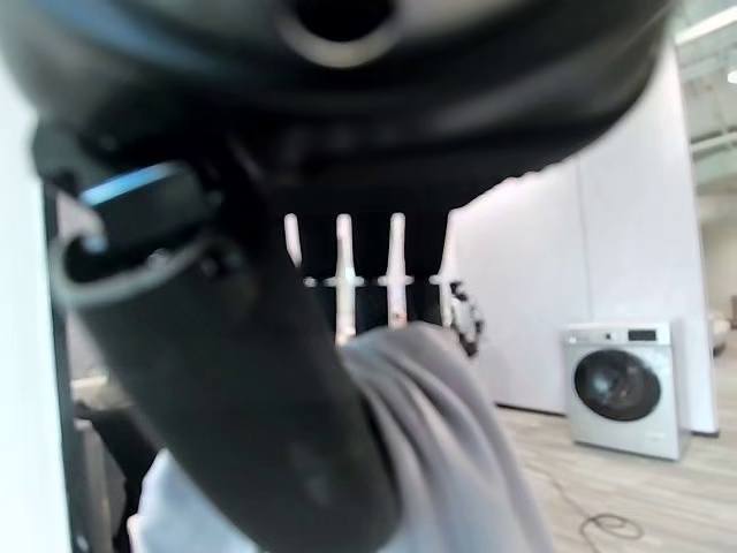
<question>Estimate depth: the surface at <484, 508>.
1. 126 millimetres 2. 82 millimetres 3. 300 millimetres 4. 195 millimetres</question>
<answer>2.</answer>
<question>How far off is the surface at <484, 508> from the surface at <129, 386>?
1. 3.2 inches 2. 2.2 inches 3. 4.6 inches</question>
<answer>1.</answer>
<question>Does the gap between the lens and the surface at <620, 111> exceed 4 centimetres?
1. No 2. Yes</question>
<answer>2.</answer>
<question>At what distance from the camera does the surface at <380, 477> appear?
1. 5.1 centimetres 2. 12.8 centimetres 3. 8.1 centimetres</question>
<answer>3.</answer>
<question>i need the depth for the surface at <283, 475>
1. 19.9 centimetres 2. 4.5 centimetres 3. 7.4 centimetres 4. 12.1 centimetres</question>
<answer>3.</answer>
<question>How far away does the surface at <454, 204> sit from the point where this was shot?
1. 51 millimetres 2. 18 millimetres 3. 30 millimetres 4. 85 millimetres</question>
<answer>4.</answer>
